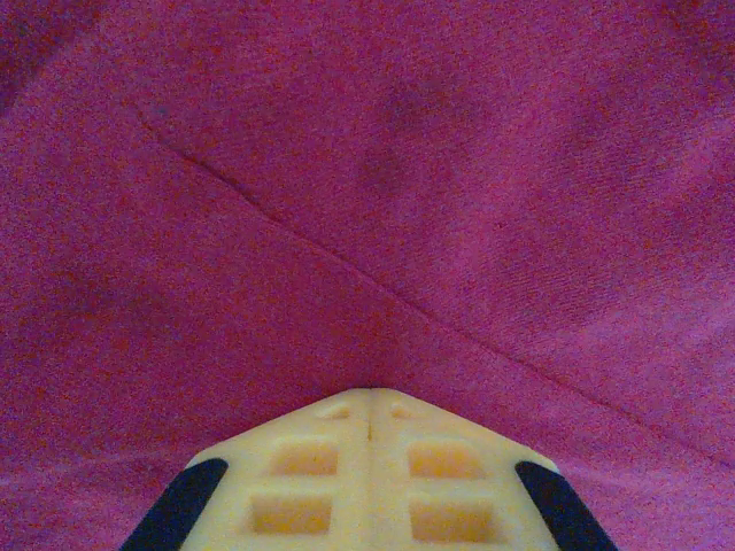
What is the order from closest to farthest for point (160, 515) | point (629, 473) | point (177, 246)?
point (160, 515) → point (177, 246) → point (629, 473)

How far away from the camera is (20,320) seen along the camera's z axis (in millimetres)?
77

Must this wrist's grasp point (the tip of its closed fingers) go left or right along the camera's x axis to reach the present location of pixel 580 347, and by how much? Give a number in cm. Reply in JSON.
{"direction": "right", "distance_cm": 4.2}

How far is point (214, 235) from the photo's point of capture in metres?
0.073

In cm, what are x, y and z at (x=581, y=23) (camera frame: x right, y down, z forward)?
(3.1, -3.6, 6.4)

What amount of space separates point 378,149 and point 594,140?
3.5 centimetres

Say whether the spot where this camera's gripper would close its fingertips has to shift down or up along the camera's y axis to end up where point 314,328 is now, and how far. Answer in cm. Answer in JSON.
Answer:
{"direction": "up", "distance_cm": 2.0}

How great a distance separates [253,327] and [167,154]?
32mm

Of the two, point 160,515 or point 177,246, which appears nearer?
point 160,515

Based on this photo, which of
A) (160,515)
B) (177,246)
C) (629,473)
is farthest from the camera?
(629,473)

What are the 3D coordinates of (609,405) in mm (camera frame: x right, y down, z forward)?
(53, 29, 96)

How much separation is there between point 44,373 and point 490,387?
3.35 inches

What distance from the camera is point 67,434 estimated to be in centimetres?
8.8

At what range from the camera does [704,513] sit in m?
0.115

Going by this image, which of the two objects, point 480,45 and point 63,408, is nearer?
point 480,45

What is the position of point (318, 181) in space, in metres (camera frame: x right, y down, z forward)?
(-0.007, -0.014, 0.071)

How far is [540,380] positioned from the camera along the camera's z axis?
0.301 ft

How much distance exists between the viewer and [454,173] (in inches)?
2.84

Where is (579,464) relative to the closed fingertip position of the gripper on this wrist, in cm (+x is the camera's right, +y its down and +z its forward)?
(4.9, 1.5, 0.8)

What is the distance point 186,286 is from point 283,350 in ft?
0.068

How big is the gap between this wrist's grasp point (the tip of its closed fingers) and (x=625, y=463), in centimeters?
6.3

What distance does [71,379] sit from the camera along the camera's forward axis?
0.083 metres

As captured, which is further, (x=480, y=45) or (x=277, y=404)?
(x=277, y=404)

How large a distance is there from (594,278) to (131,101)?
8.2cm

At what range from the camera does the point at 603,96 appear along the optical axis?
0.069 meters

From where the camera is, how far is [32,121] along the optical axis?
0.064 metres

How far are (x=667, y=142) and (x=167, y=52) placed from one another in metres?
0.078
